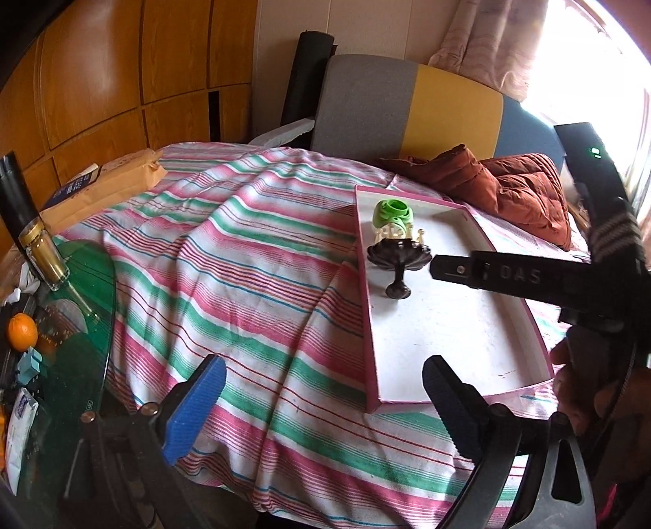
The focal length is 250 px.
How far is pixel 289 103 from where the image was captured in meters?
0.928

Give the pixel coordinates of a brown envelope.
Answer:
(106, 183)

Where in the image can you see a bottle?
(41, 248)

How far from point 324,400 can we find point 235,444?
0.071 meters

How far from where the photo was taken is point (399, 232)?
0.266 metres

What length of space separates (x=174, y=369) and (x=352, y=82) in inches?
43.25

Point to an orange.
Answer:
(22,332)

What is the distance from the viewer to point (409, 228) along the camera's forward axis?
270 millimetres

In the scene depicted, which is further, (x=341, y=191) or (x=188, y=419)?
(x=341, y=191)

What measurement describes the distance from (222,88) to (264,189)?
3.257 feet

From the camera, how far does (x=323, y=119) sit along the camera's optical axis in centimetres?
89.1

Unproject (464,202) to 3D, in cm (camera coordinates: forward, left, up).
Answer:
(42.8, -28.5, 16.6)

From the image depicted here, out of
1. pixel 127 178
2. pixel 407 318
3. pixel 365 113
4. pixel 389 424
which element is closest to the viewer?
pixel 389 424

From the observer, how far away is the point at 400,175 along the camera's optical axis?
471 millimetres

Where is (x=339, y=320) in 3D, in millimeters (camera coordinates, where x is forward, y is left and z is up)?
(216, -13, -31)

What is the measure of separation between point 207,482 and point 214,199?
0.375m

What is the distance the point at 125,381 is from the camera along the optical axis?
0.149 m

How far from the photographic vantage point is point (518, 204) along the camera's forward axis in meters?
0.389

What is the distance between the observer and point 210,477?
0.122 metres

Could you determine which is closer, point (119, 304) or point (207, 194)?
point (119, 304)

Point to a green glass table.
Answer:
(77, 326)
